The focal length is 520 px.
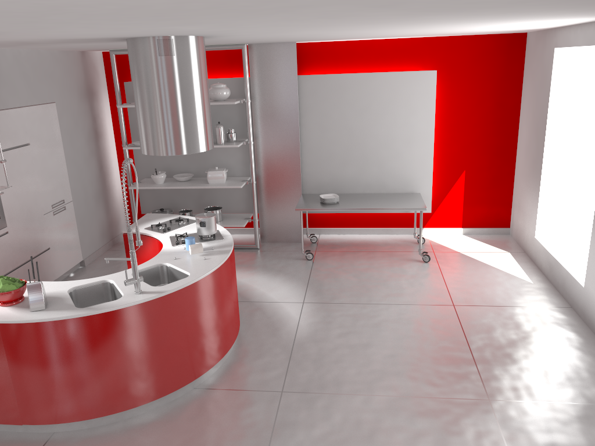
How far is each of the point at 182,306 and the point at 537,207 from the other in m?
4.30

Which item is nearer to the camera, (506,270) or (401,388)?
(401,388)

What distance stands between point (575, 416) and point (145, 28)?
3.81 meters

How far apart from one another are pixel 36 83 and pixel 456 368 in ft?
16.7

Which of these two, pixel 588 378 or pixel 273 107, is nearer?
pixel 588 378

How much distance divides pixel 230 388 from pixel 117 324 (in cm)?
105

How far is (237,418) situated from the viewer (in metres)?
3.60

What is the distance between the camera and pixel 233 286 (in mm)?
4391

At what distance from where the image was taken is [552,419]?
3467 millimetres

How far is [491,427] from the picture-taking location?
11.2 feet

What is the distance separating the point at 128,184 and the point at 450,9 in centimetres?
513

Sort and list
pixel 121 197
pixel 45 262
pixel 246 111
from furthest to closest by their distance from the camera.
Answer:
1. pixel 121 197
2. pixel 246 111
3. pixel 45 262

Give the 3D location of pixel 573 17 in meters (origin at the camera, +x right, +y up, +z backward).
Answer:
(2.06, 1.54, -3.86)

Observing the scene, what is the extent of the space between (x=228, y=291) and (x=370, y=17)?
2.35m

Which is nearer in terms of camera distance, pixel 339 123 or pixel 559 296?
pixel 559 296

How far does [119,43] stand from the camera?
4907mm

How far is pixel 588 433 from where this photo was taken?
10.9 feet

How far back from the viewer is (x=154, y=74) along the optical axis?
4151 millimetres

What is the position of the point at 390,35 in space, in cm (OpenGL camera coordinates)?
(100, 201, -551)

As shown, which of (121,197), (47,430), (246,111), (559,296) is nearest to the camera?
(47,430)

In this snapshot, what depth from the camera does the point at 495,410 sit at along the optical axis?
3580mm

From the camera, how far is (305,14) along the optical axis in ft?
8.96

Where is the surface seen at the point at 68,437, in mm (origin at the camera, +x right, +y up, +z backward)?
(-1546, -1451, -3483)
